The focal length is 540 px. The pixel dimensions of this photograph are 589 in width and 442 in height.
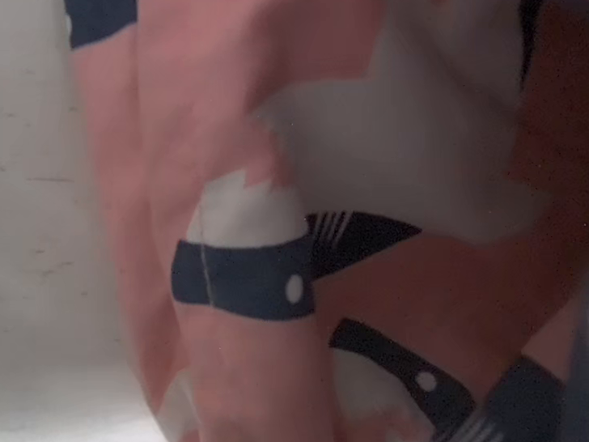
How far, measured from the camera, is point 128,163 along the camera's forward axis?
0.107 m

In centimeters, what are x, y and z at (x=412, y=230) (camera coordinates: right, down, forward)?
(2.4, 0.2, 12.5)

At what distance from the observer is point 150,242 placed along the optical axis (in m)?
0.109

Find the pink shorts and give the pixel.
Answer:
(255,95)

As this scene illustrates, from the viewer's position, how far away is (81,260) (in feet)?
0.376

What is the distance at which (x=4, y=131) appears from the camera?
10.3 centimetres

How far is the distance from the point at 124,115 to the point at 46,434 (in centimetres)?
7.3

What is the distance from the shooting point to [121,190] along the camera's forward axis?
4.24 inches

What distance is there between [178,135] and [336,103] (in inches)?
1.20

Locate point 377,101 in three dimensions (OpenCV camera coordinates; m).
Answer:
(0.015, -0.022, 0.112)

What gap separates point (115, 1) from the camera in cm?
10.1

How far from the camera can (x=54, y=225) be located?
111 millimetres

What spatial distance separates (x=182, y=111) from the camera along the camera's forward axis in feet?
0.327

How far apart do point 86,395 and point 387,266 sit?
74 mm
